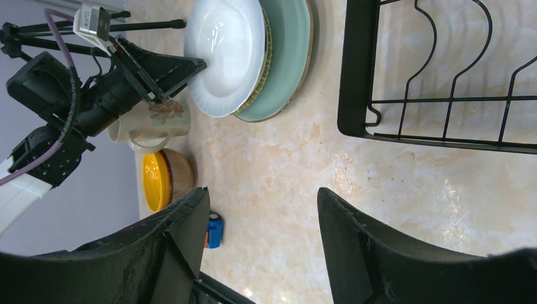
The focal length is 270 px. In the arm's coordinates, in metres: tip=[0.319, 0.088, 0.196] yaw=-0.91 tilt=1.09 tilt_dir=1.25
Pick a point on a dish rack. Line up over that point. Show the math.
Dish rack: pixel (358, 102)
Going straight down, the gripper lands at: (395, 170)
Gap right in the picture ~ -0.016 m
Gap up in the picture ~ 0.064 m
Picture right, in the arm's axes = (cos(yaw), sin(yaw)) = (cos(-0.91), sin(-0.91)) = (0.614, -0.790)
Picture up, in the arm's axes = (-sin(yaw), cos(yaw)) = (0.790, 0.614)
Move = gap right * picture right + gap up * picture up = -0.016 * (0.614, -0.790) + 0.064 * (0.790, 0.614) = (0.041, 0.052) m
Target = tip + move = (0.319, 0.088) + (0.041, 0.052) = (0.360, 0.140) m
Distance to move = sqrt(0.041**2 + 0.052**2) = 0.066 m
Lined up before the move (within 0.02 m)? 0.066 >= 0.02, so no
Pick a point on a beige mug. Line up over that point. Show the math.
Beige mug: pixel (153, 121)
Going straight down, the gripper lands at: (395, 170)
Gap right in the picture ~ -0.410 m
Gap up in the picture ~ 0.066 m
Picture right, in the arm's axes = (cos(yaw), sin(yaw)) = (cos(-0.91), sin(-0.91)) = (0.614, -0.790)
Picture up, in the arm's axes = (-sin(yaw), cos(yaw)) = (0.790, 0.614)
Move = gap right * picture right + gap up * picture up = -0.410 * (0.614, -0.790) + 0.066 * (0.790, 0.614) = (-0.200, 0.364) m
Target = tip + move = (0.319, 0.088) + (-0.200, 0.364) = (0.119, 0.452) m
Distance to move = sqrt((-0.200)**2 + 0.364**2) = 0.415 m
Lined up before the move (within 0.02 m)? 0.415 >= 0.02, so no
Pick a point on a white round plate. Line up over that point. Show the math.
White round plate: pixel (226, 36)
Going straight down, the gripper lands at: (395, 170)
Gap right in the picture ~ -0.230 m
Gap up in the picture ~ 0.184 m
Picture right, in the arm's axes = (cos(yaw), sin(yaw)) = (cos(-0.91), sin(-0.91)) = (0.614, -0.790)
Picture up, in the arm's axes = (-sin(yaw), cos(yaw)) = (0.790, 0.614)
Move = gap right * picture right + gap up * picture up = -0.230 * (0.614, -0.790) + 0.184 * (0.790, 0.614) = (0.004, 0.295) m
Target = tip + move = (0.319, 0.088) + (0.004, 0.295) = (0.323, 0.383) m
Distance to move = sqrt(0.004**2 + 0.295**2) = 0.295 m
Lined up before the move (within 0.02 m)? 0.295 >= 0.02, so no
